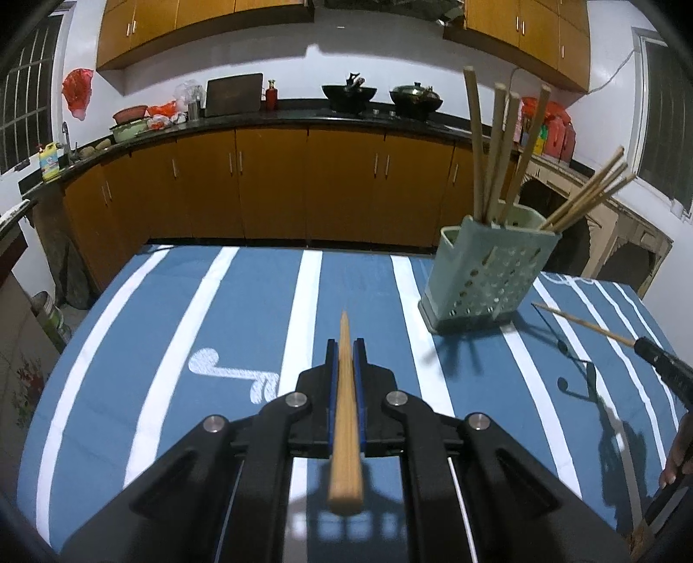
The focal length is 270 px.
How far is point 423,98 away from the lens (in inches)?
46.79

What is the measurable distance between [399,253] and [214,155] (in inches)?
49.00

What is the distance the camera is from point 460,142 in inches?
46.36

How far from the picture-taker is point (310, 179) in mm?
1325

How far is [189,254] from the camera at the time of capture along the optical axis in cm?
37.2

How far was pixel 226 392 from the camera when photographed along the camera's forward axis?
21.4 cm

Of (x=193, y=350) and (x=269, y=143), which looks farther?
(x=269, y=143)

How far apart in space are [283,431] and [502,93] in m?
0.19

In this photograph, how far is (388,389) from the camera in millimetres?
88

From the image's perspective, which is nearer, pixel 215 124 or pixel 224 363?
pixel 224 363

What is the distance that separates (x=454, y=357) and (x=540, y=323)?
0.18 meters

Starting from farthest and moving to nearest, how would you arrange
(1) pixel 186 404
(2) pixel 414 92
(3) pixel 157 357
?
(2) pixel 414 92, (3) pixel 157 357, (1) pixel 186 404

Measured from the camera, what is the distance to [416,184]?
1.34 metres

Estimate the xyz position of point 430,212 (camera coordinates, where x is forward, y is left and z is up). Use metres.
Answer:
(1.453, -0.489, 0.404)

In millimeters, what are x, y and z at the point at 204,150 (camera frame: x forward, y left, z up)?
(1168, 771, 718)

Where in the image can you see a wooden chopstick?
(345, 416)

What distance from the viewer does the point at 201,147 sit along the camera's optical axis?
1155 millimetres

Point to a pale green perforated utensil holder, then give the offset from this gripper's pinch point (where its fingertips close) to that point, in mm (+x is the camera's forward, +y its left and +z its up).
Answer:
[485,277], offset (114, -142, 40)

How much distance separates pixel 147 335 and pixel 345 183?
1268 mm
